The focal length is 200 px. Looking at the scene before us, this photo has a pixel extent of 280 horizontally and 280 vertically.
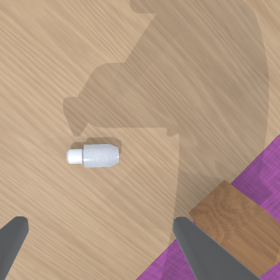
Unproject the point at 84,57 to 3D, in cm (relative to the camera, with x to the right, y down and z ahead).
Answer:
(-4.4, -6.3, 14.4)

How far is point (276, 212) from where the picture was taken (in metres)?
0.217

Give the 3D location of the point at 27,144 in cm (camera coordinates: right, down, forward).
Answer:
(-9.6, 0.4, 15.1)

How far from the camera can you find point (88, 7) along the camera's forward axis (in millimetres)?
136

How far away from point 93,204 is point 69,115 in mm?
85

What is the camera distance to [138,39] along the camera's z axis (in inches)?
5.89

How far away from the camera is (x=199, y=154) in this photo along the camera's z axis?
0.185 meters

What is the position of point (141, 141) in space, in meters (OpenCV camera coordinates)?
(-0.001, 0.001, 0.171)

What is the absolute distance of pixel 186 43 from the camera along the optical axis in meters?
0.158

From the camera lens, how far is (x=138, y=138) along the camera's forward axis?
0.557 feet

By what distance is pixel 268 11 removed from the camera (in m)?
0.165

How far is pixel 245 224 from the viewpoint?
0.156 m

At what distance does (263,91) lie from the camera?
0.595ft
